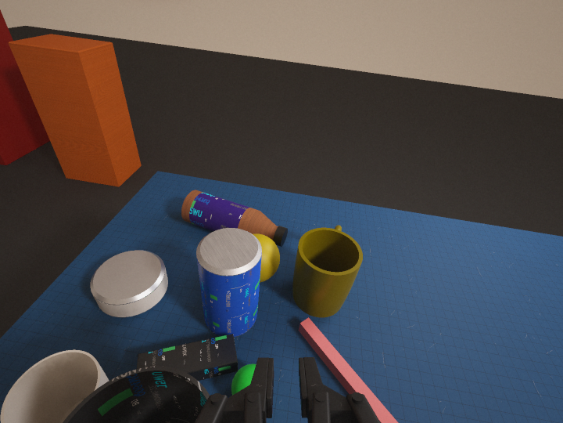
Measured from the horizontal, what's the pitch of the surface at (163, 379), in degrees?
87
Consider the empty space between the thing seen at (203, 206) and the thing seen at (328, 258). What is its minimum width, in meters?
0.049
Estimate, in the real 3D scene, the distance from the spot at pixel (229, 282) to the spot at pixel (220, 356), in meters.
0.090
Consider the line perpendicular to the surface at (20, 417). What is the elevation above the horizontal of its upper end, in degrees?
1
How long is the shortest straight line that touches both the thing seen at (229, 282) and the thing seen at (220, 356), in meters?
0.006
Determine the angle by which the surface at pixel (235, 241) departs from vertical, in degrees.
90
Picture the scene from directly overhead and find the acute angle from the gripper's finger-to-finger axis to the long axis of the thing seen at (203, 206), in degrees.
21
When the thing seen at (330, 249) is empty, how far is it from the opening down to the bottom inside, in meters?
0.086
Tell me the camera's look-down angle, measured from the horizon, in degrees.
39
